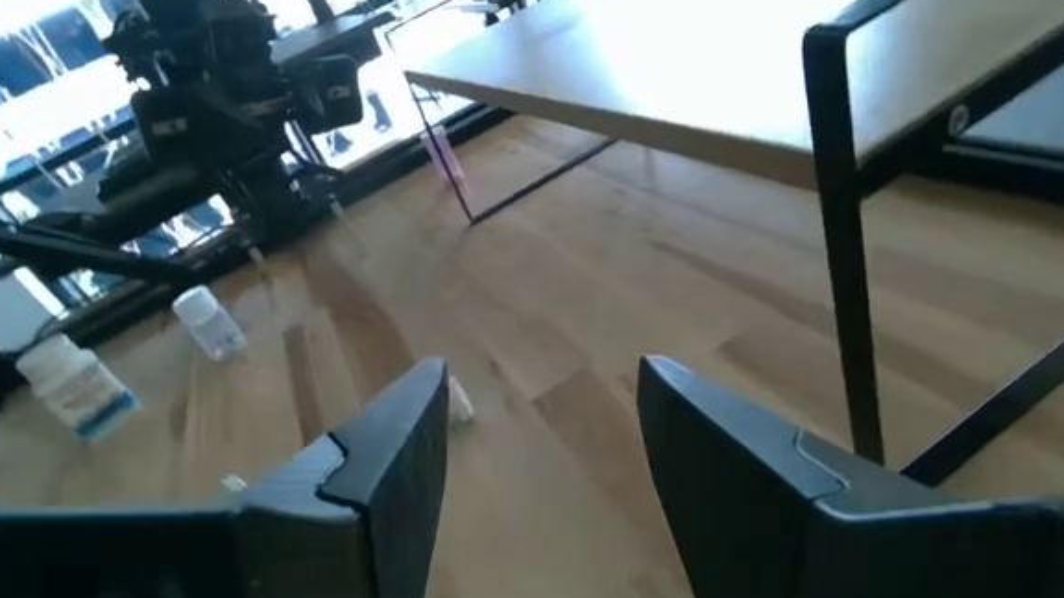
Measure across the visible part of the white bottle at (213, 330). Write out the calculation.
Actual size ~ 6.5 cm
Endpoints: (185, 294), (232, 353)
Size in the image = sqrt((232 - 185)**2 + (353 - 294)**2) = 75 px
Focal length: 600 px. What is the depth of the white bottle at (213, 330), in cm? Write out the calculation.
Depth = focal length * actual size / size in the image = 600 * 6.5 / 75 = 52.0 cm
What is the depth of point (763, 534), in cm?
6.6
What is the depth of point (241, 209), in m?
0.693
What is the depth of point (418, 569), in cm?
8.0
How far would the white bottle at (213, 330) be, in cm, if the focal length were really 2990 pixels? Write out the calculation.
Depth = focal length * actual size / size in the image = 2990 * 6.5 / 75 = 259.1 cm
